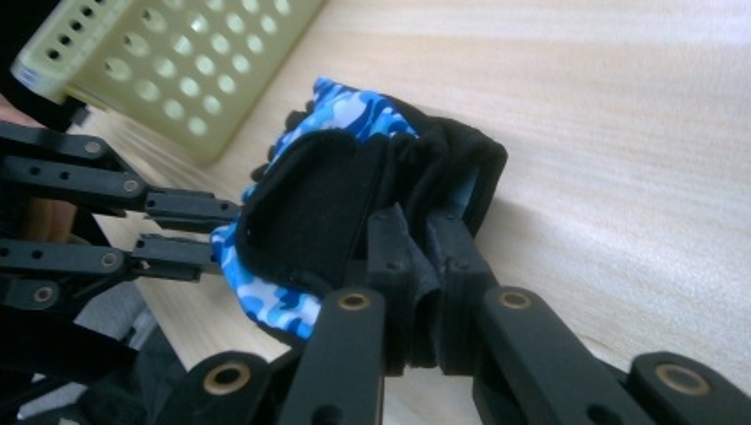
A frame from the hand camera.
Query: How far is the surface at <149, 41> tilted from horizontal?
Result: 86°.
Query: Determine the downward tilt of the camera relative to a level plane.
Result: 49°.
